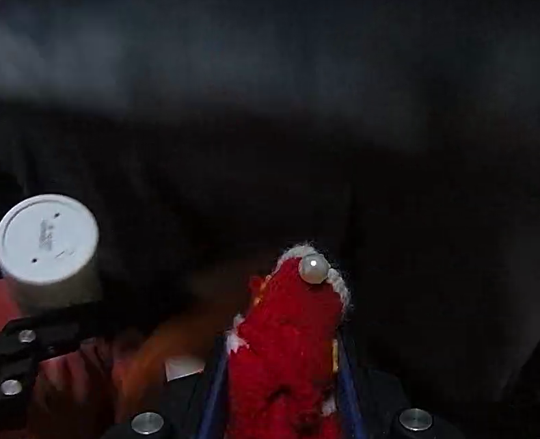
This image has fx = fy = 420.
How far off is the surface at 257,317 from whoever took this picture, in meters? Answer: 0.115 m
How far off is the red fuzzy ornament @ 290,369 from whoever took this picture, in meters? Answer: 0.104 m
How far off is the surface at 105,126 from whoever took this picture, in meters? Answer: 0.195 m
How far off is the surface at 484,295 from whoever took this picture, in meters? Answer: 0.170 m
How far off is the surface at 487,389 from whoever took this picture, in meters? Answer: 0.202 m
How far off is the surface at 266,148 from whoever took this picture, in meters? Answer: 0.165 m
